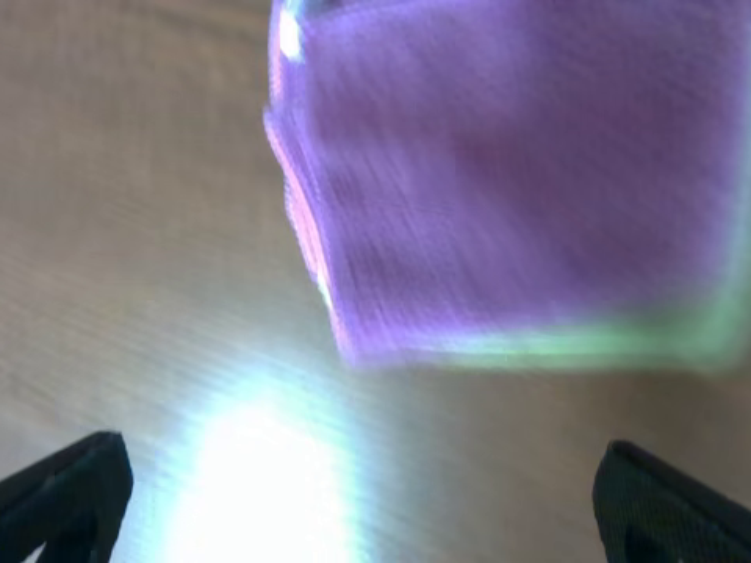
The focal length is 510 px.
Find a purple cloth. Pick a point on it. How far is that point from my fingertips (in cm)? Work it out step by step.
Where the fingertips would meet: pixel (354, 461), depth ≈ 9.5 cm
Purple cloth: pixel (506, 133), depth ≈ 21.0 cm
Forward = object depth - fingertip depth = 21.0 - 9.5 = 11.5 cm
Right of the fingertips ≈ 6.2 cm
Down from the fingertips ≈ -9.5 cm
Straight-line distance = sqrt(forward^2 + right^2 + down^2) = sqrt(11.5^2 + 6.2^2 + (-9.5)^2) = 16.2 cm
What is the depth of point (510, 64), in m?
0.212
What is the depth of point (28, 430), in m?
0.243
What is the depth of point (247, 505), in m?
0.239
